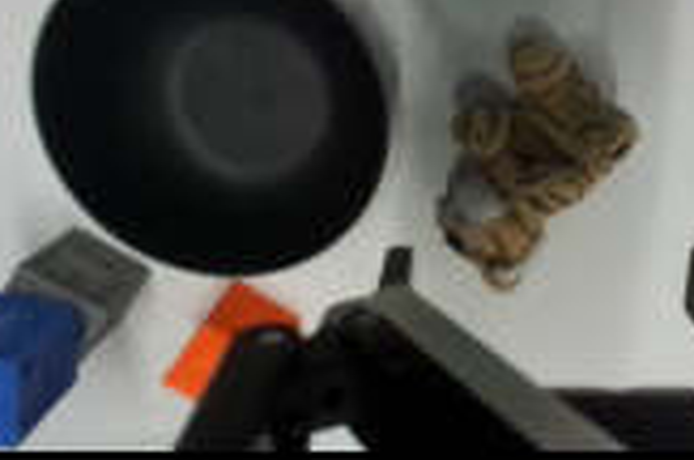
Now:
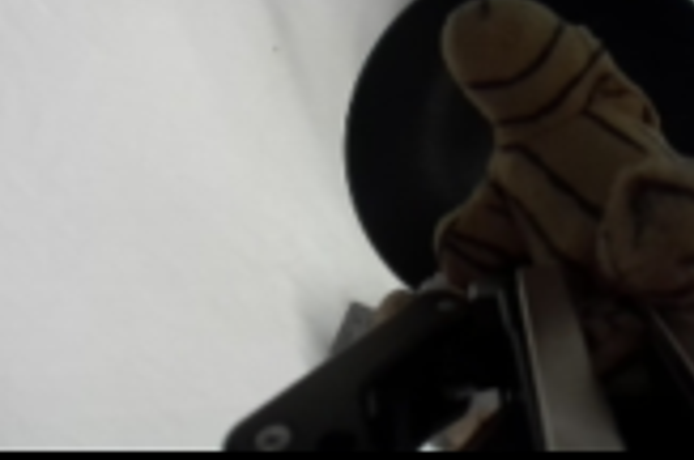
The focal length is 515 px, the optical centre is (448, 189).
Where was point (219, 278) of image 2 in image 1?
out of view
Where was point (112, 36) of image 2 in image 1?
out of view
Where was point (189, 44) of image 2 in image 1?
out of view
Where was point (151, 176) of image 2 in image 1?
out of view
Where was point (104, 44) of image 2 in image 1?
out of view
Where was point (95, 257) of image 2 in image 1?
out of view
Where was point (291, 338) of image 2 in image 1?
[9, 257]
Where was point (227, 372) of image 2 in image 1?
out of view
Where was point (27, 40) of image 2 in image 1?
out of view
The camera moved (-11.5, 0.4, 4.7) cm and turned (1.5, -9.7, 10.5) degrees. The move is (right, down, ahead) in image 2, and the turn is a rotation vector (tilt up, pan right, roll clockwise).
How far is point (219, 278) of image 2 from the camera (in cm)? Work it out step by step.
Match in image 1: out of view, so can't triangulate
Depth by eye ~ 32.9 cm
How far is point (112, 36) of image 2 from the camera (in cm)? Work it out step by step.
Match in image 1: out of view, so can't triangulate
Depth by eye ~ 28.6 cm
